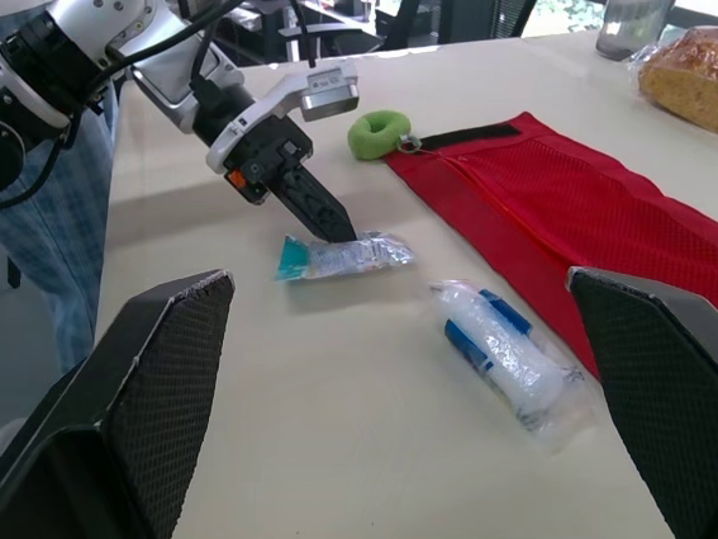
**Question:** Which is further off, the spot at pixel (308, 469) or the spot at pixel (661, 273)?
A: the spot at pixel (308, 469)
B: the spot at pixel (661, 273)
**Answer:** B

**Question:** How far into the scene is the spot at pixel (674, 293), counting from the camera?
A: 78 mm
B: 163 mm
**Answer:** A

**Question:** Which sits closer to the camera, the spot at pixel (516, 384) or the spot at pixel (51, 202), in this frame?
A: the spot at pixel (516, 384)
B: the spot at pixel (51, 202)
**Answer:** A

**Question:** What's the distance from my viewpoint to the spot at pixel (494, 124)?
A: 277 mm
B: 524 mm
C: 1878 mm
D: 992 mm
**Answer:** B

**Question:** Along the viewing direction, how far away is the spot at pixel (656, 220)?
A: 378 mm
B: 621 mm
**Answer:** A

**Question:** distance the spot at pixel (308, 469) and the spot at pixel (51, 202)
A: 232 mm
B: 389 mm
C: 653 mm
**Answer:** C

